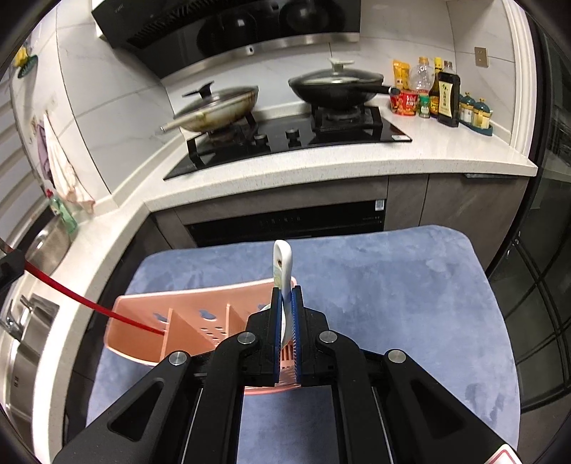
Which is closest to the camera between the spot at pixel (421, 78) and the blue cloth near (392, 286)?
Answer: the blue cloth near (392, 286)
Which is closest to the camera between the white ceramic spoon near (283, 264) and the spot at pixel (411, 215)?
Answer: the white ceramic spoon near (283, 264)
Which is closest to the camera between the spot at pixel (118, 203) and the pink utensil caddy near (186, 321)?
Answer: the pink utensil caddy near (186, 321)
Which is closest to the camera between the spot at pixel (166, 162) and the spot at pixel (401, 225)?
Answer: the spot at pixel (401, 225)
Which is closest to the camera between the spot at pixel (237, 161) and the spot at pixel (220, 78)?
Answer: the spot at pixel (237, 161)
